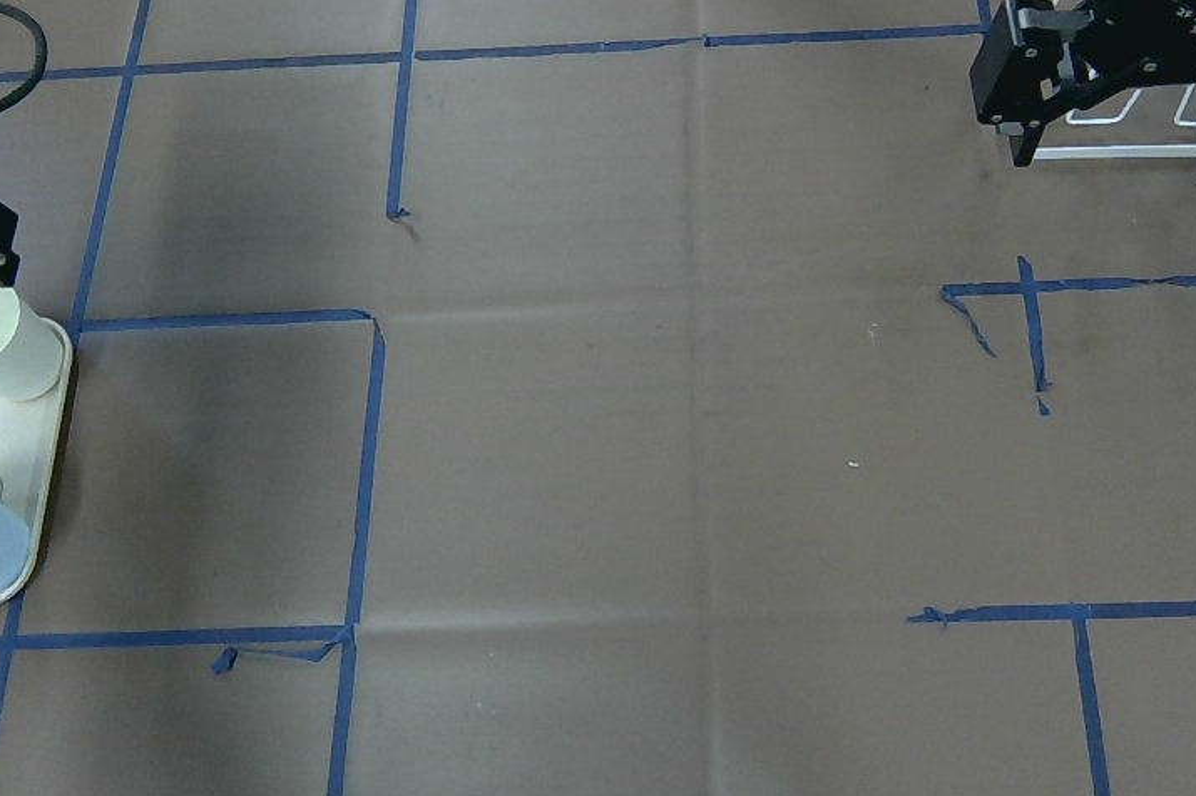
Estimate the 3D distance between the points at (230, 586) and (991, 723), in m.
0.521
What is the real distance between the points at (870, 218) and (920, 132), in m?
0.091
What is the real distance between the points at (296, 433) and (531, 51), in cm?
37.1
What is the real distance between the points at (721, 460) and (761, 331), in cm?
10.4
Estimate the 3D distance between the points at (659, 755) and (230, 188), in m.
0.560
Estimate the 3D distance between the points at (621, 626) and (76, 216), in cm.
55.8
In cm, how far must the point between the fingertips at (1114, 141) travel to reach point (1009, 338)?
31.2
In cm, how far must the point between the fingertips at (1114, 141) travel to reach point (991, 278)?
31.6
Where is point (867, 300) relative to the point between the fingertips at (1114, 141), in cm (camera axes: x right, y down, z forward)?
-6.9, 7.2, 30.8
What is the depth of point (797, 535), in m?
0.807
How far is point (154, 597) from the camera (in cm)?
81.0
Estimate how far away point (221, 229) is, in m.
0.940
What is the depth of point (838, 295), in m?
0.876
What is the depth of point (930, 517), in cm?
80.7
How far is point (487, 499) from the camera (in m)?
0.831
